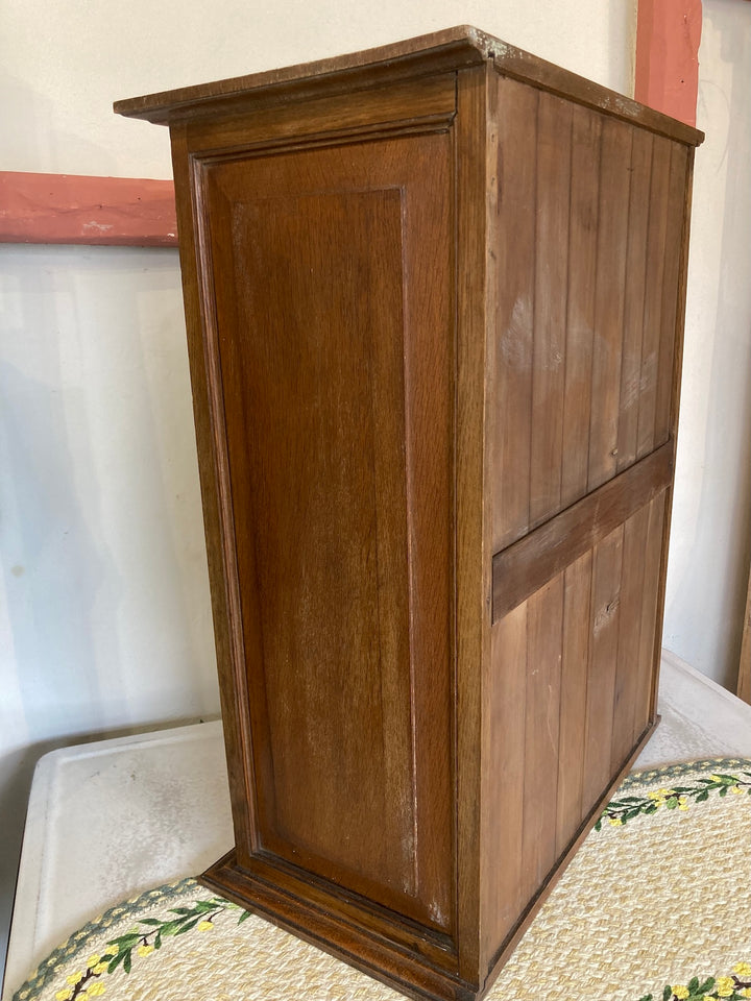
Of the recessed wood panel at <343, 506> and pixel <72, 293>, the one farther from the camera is pixel <72, 293>.
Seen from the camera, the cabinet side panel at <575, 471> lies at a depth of 821 mm.
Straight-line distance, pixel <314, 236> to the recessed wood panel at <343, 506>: 167 mm.
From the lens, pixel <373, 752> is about 809 mm away.
